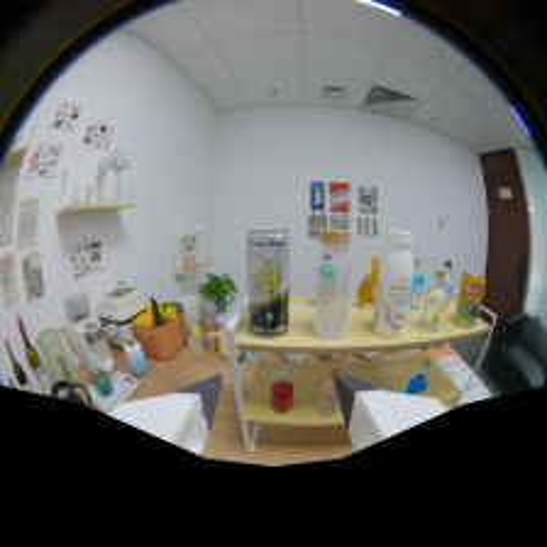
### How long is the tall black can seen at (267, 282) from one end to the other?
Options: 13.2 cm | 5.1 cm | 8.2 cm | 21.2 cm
13.2 cm

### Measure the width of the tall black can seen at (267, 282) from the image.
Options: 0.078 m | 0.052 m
0.052 m

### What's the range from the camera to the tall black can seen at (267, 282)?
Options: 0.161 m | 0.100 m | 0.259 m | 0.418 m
0.259 m

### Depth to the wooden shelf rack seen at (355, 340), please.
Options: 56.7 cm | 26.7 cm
26.7 cm

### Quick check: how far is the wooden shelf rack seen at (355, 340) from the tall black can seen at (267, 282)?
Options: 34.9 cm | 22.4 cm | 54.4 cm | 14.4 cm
14.4 cm

